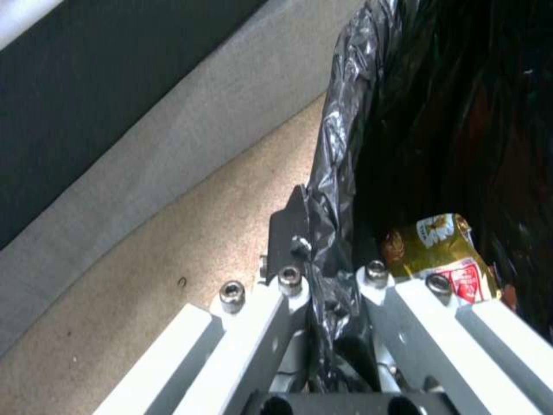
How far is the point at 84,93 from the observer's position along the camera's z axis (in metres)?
0.311

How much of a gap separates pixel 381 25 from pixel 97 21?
0.293 m

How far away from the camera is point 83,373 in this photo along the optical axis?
484 mm

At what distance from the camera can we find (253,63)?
18.15 inches

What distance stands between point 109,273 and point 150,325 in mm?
140

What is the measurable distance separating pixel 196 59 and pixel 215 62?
0.132 feet

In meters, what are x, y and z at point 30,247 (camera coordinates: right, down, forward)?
(-0.400, 0.041, 0.458)

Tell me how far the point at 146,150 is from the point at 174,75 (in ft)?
0.418

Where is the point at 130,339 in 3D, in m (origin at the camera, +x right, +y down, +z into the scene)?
(-0.248, 0.161, 0.483)

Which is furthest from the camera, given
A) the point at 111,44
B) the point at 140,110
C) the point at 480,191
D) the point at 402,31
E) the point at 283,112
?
the point at 283,112

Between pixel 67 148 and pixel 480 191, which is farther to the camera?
pixel 67 148

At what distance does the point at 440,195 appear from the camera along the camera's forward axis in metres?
0.231

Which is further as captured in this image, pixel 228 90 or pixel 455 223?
pixel 228 90

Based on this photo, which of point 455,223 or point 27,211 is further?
point 27,211

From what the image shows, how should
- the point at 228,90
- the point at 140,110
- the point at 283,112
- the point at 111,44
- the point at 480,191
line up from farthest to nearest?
the point at 283,112, the point at 228,90, the point at 140,110, the point at 111,44, the point at 480,191

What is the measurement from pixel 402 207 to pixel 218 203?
0.380 m

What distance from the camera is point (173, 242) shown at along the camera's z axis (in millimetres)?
535

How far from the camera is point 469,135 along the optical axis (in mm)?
202

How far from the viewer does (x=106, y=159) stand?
17.22 inches

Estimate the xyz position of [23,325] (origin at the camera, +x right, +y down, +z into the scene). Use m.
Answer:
(-0.475, 0.158, 0.530)

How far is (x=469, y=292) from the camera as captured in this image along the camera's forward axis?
0.678 ft

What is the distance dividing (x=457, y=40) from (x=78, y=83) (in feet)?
1.149

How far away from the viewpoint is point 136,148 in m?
0.449
